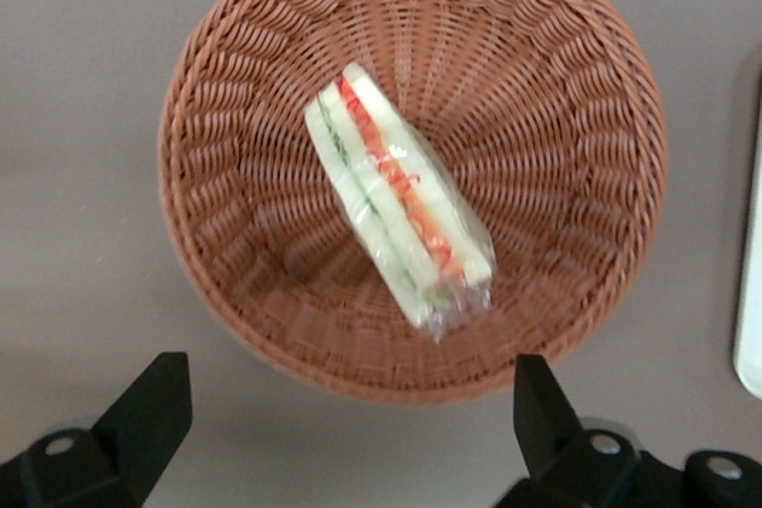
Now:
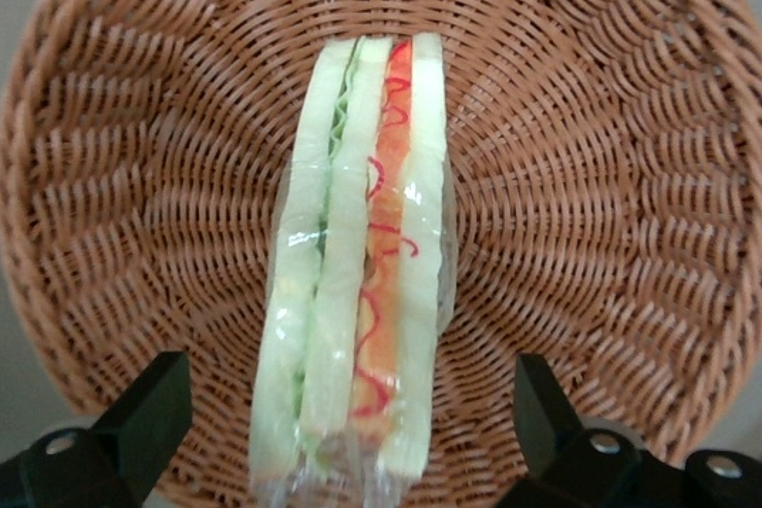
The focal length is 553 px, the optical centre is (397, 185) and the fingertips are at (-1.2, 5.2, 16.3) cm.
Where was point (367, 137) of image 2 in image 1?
[358, 142]
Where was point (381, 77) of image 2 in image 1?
[343, 106]
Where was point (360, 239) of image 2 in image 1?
[390, 193]
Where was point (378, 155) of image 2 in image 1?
[369, 147]
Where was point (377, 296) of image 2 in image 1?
[414, 212]
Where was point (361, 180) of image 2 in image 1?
[370, 165]
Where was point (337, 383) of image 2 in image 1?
[421, 262]
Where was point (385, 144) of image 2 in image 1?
[368, 139]
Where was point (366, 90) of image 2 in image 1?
[340, 119]
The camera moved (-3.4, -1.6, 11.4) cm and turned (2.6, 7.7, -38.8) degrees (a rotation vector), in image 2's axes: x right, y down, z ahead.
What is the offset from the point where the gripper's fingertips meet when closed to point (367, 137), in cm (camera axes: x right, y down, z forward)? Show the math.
In image 1: (358, 142)
Lens distortion: small
Without the rotation = (358, 142) rotated by (-2.6, -7.7, 38.8) degrees = (316, 125)
Disparity in x = 316 − 367 = -51 px
Pixels from centre = 316 − 397 = -81 px
Depth = (focal length × move right − pixels from centre × move ahead) / disparity = (553 × (-3.4) − (-81) × 11.4) / (-51) = (-1880.2 − (-923.4)) / (-51) = -956.8 / (-51) = 18.8 cm
Right of the camera = (x − centre x) × depth / focal length = (367 − 397) × 18.8 / 553 = -1.0 cm
Down from the camera = (y − centre y) × depth / focal length = (137 − 185) × 18.8 / 553 = -1.6 cm
From the fingertips = (right, down, depth) − fingertips = (-1.0, -1.6, 18.8) − (-1.2, 5.2, 16.3) = (0.2, -6.8, 2.5) cm
Between the fingers? no
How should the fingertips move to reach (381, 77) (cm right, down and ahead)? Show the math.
In image 1: (343, 106)
Lens distortion: small
Without the rotation = (343, 106) rotated by (-2.6, -7.7, 38.8) degrees = (327, 88)
Disparity in x = 327 − 381 = -54 px
Pixels from centre = 327 − 397 = -70 px
Depth = (focal length × move right − pixels from centre × move ahead) / disparity = (553 × (-3.4) − (-70) × 11.4) / (-54) = (-1880.2 − (-798)) / (-54) = -1082.2 / (-54) = 20.0 cm
Right of the camera = (x − centre x) × depth / focal length = (381 − 397) × 20.0 / 553 = -0.6 cm
Down from the camera = (y − centre y) × depth / focal length = (77 − 185) × 20.0 / 553 = -3.9 cm
From the fingertips = (right, down, depth) − fingertips = (-0.6, -3.9, 20.0) − (-1.2, 5.2, 16.3) = (0.6, -9.1, 3.7) cm
Between the fingers? no
